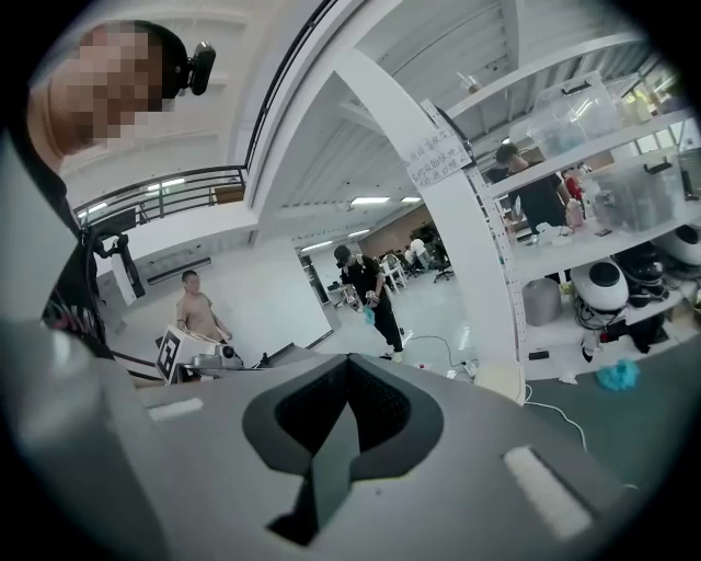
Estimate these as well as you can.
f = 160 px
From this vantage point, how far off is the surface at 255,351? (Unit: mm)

3166

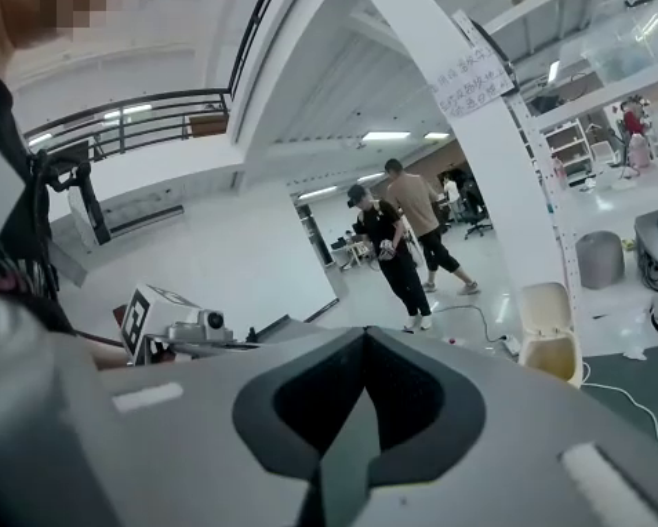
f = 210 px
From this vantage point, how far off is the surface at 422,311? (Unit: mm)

2262

